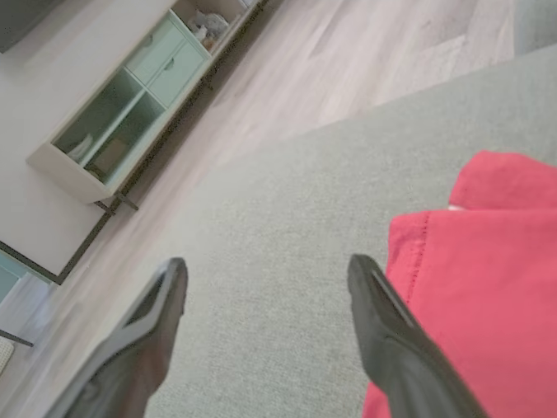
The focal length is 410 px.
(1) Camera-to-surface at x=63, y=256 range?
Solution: 1.99 m
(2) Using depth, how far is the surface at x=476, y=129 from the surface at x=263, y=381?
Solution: 0.20 m
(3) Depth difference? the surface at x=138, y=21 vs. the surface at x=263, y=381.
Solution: 2.11 m
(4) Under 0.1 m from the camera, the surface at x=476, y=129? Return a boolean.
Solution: false
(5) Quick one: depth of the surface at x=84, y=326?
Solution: 1.49 m
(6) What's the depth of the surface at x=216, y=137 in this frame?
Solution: 1.87 m
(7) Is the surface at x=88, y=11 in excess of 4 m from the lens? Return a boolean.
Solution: false
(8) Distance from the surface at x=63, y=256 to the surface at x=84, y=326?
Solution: 0.64 m
